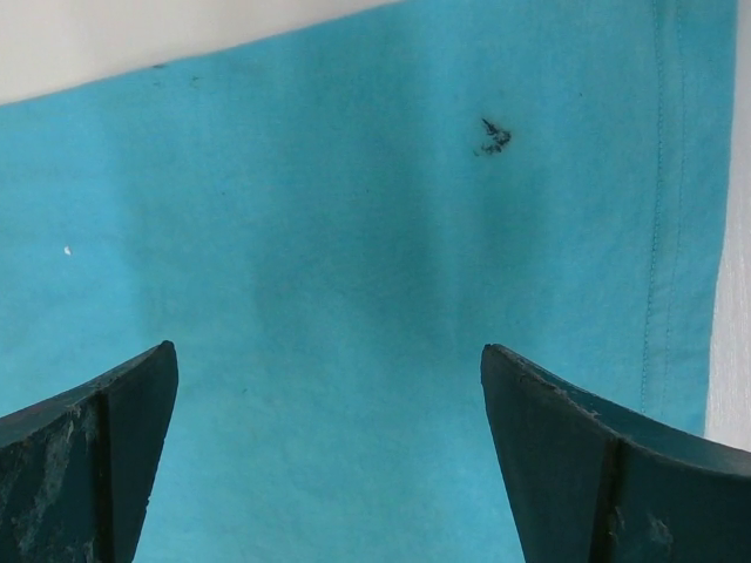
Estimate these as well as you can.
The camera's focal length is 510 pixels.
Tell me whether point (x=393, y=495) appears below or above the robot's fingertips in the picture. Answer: below
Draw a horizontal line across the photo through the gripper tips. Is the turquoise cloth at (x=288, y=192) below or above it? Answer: above
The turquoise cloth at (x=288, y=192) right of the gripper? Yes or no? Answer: no
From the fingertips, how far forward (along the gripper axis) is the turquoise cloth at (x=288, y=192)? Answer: 6.6 cm
